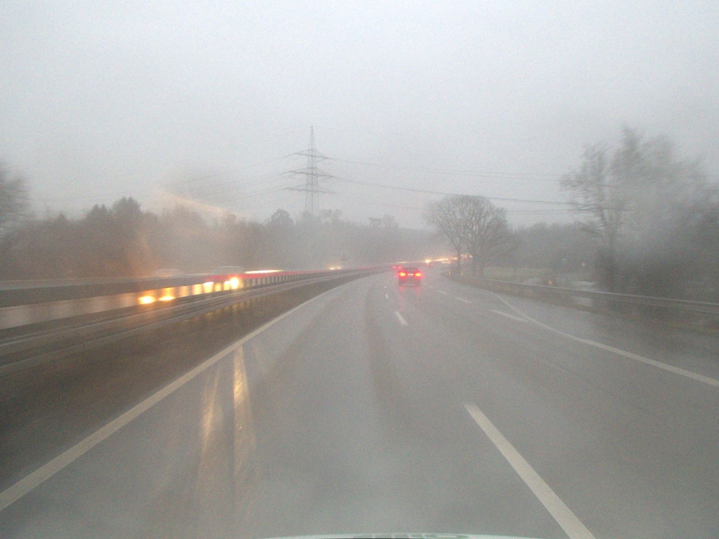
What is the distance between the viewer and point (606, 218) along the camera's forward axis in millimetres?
38515

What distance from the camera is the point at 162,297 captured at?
46.3 ft

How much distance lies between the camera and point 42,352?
784 cm

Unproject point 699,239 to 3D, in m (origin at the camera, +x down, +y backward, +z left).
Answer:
(-1.22, -30.74, -14.52)

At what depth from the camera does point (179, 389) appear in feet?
30.1

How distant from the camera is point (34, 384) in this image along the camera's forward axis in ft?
31.5

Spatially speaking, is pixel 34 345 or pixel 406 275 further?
pixel 406 275

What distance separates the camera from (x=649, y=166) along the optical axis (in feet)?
103

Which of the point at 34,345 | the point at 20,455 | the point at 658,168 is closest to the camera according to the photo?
the point at 20,455

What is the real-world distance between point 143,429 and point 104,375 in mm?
2982

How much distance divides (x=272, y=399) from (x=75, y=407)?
6.85 feet

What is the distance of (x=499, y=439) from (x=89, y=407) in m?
4.35

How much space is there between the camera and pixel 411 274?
61.3m

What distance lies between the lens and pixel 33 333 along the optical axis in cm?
887

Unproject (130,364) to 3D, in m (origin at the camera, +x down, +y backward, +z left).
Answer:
(1.33, -10.71, 3.36)

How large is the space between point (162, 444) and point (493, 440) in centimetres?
291

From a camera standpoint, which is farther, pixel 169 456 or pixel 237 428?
pixel 237 428

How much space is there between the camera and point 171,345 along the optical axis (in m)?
13.4

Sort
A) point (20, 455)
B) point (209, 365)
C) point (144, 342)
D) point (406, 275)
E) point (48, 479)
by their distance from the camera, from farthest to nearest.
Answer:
point (406, 275), point (144, 342), point (209, 365), point (20, 455), point (48, 479)

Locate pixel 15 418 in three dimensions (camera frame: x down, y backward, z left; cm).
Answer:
(135, -695, 326)

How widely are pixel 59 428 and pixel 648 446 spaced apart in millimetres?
5257

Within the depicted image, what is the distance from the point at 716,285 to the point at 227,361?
80.3 feet

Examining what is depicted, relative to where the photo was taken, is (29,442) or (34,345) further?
(34,345)
